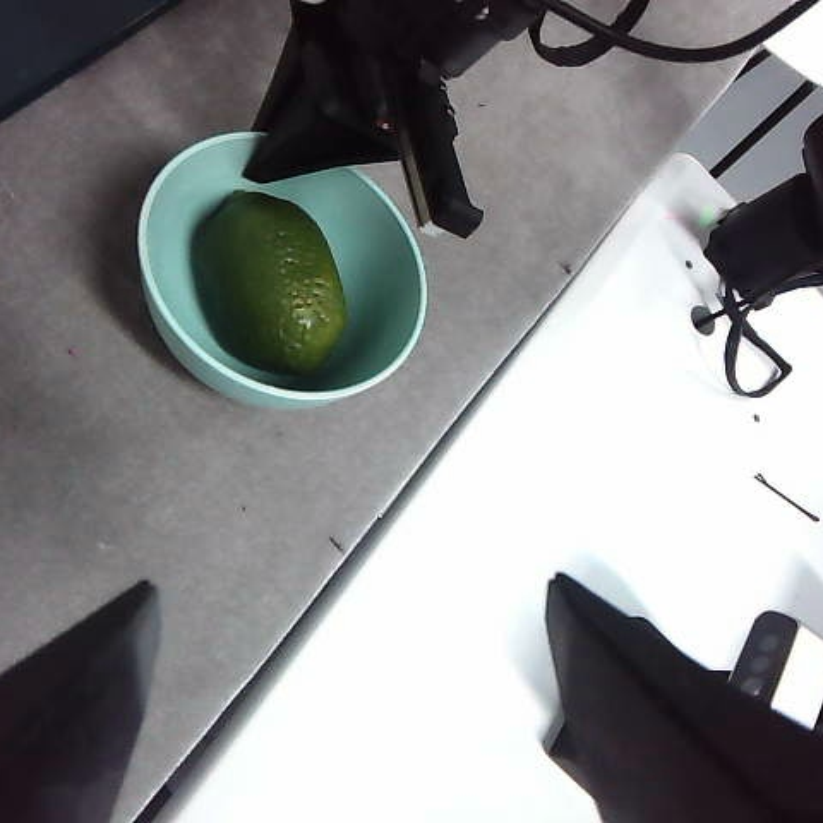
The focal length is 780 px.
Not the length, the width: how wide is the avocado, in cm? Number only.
6.3
